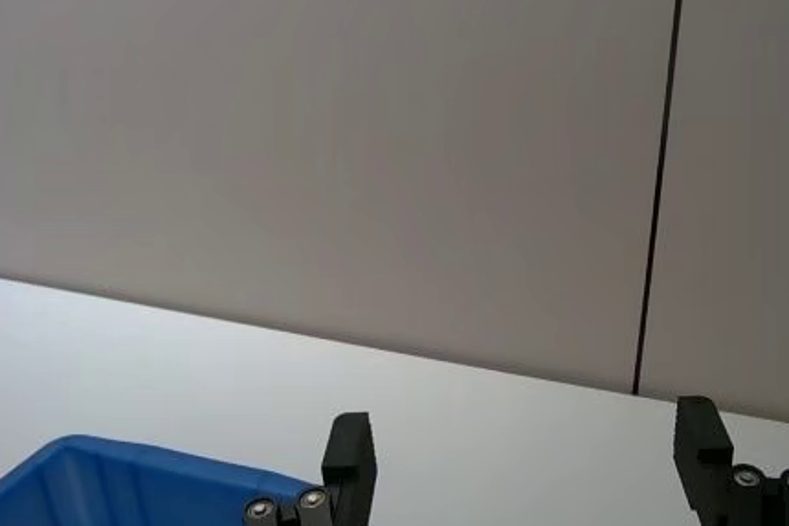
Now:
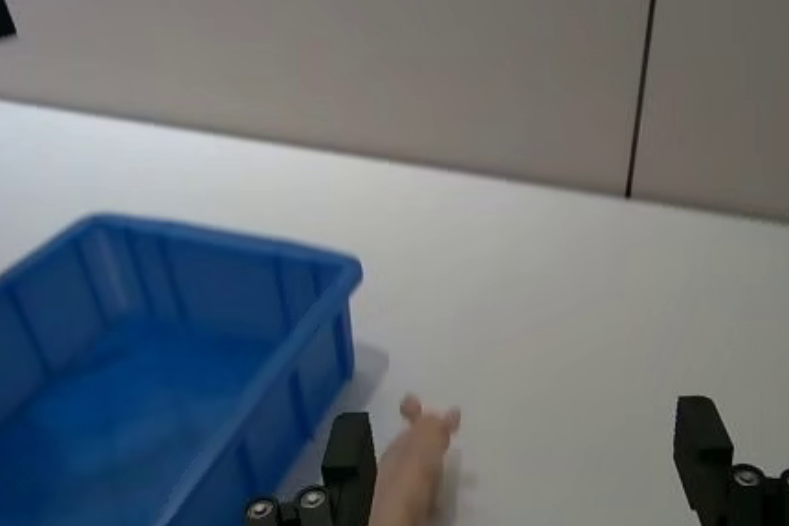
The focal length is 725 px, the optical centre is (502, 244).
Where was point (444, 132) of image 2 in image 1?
[444, 323]
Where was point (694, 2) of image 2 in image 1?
[698, 204]
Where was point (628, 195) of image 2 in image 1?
[636, 392]
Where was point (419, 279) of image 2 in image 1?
[413, 497]
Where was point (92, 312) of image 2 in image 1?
out of view
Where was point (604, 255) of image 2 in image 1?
[613, 466]
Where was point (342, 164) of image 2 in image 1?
[337, 354]
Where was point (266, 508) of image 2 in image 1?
on the gripper
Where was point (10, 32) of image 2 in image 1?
out of view
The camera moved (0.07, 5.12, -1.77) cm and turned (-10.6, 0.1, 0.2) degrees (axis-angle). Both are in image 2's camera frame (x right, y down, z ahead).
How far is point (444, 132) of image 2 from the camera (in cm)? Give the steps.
Match in image 1: (444, 323)
Lens distortion: small
With the camera's turn undone = (444, 323) rotated by (10.6, -0.1, -0.2) degrees = (443, 189)
Parallax in y = 189 - 132 = 57 px
Pixels from centre = 189 - 244 = -55 px
Depth = (focal length · move down - pixels from centre · move ahead) / parallax = (725 · 5.12 - (-55) · (-1.77)) / 57 = (3712 - 97.35) / 57 = 3614.65 / 57 = 63.4 cm
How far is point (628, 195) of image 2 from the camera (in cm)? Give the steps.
Match in image 1: (636, 392)
Lens distortion: small
With the camera's turn undone = (636, 392) rotated by (10.6, -0.1, -0.2) degrees = (632, 255)
Parallax in y = 255 - 195 = 60 px
Pixels from centre = 255 - 244 = 11 px
Depth = (focal length · move down - pixels from centre · move ahead) / parallax = (725 · 5.12 - 11 · (-1.77)) / 60 = (3712 - (-19.47)) / 60 = 3731.47 / 60 = 62.2 cm
